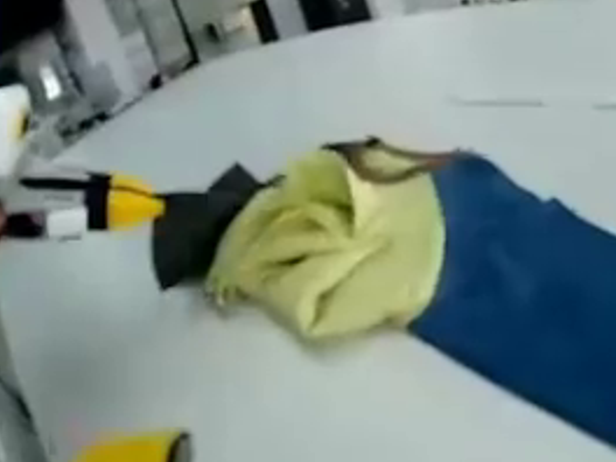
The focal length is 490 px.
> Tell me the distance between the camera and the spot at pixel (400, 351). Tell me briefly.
Depth: 28.1 cm.
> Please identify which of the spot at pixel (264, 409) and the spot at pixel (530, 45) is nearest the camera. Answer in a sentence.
The spot at pixel (264, 409) is the nearer one.
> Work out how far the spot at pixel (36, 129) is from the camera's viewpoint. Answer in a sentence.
The spot at pixel (36, 129) sits about 467.3 cm away.
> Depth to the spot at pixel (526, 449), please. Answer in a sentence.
The spot at pixel (526, 449) sits about 19.5 cm away.
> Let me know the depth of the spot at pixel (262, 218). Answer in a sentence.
That's 37.3 cm.
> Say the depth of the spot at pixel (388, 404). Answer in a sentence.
The spot at pixel (388, 404) sits about 25.3 cm away.
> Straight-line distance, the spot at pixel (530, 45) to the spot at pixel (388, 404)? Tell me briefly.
Close to 64.8 cm.
